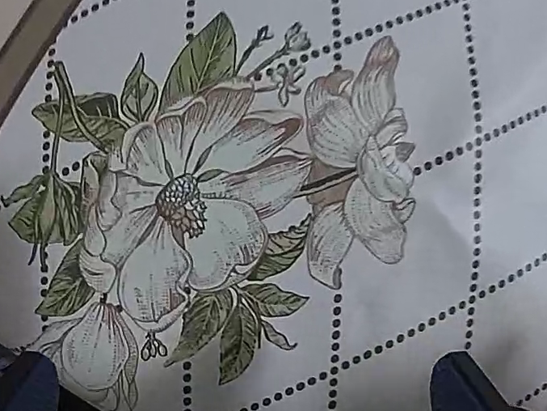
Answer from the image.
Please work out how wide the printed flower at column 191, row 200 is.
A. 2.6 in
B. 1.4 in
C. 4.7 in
A
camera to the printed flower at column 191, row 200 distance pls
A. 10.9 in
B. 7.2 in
B
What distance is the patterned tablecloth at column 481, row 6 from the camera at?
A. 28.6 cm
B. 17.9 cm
B
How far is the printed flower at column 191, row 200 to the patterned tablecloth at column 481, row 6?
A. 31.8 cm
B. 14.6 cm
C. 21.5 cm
B
